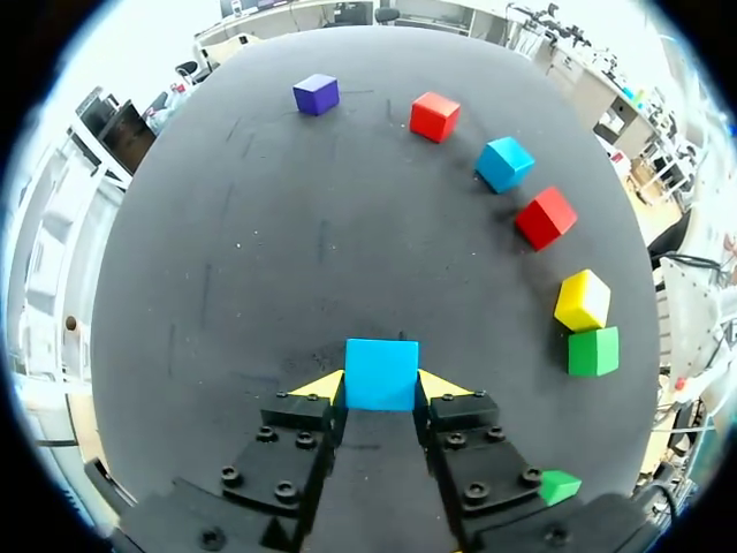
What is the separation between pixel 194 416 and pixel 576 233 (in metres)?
0.333

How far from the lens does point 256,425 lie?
4.50 inches

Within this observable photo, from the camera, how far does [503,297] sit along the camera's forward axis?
14.1 cm

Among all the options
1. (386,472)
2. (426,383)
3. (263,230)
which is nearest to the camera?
(426,383)

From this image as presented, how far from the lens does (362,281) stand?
141 millimetres

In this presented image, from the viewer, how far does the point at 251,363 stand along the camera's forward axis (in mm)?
125

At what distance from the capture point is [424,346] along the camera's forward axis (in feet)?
0.432

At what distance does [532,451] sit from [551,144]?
29.7 cm

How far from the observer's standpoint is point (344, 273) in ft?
0.467

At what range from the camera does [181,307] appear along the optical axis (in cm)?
13.2

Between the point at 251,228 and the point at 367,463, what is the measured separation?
168 millimetres

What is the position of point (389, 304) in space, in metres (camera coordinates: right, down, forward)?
(0.006, 0.013, 0.138)

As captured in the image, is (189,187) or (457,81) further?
(457,81)

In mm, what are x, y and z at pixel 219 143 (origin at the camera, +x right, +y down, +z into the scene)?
(-164, -142, 178)

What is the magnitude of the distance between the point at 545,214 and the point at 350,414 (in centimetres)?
17.1

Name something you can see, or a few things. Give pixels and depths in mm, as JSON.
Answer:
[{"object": "blue cube", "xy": [381, 369], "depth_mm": 96}]

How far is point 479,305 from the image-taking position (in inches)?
5.47

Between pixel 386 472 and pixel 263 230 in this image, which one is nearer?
pixel 386 472
